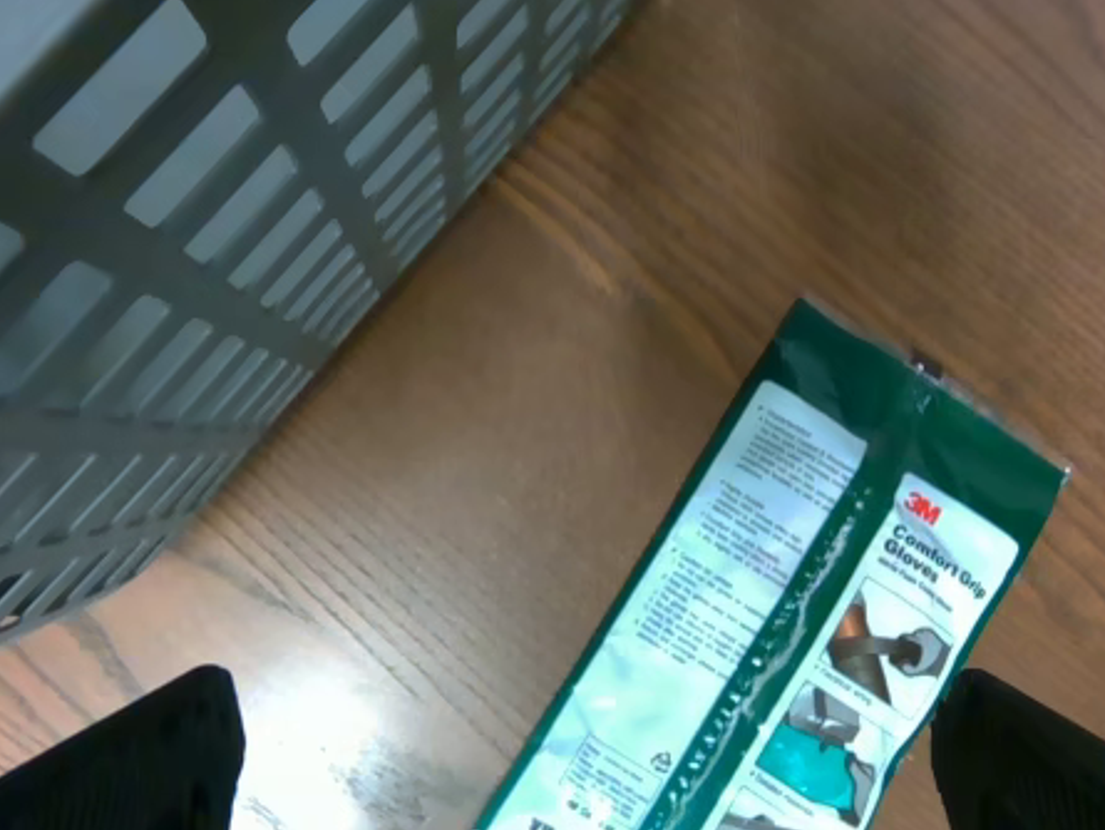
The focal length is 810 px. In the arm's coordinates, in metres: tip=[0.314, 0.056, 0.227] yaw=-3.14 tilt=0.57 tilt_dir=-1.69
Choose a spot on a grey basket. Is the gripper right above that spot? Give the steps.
Grey basket: pixel (65, 319)
Where the gripper would land: (532, 576)
Gap right in the image ≈ -0.079 m
Gap up in the image ≈ 0.053 m
Image right, in the arm's axes = (cos(yaw), sin(yaw)) = (cos(-3.14), sin(-3.14)) = (-1.000, -0.002)
Image up, in the arm's axes = (-sin(yaw), cos(yaw)) = (0.002, -1.000)
Move = gap right * image right + gap up * image up = -0.079 * (-1.000, -0.002) + 0.053 * (0.002, -1.000) = (0.079, -0.053) m
Goal = tip + move = (0.314, 0.056) + (0.079, -0.053) = (0.393, 0.003) m
Length of the move = sqrt(0.079^2 + (-0.053)^2) = 0.095 m
Lined up (within 0.02 m)? 0.095 >= 0.02, so no
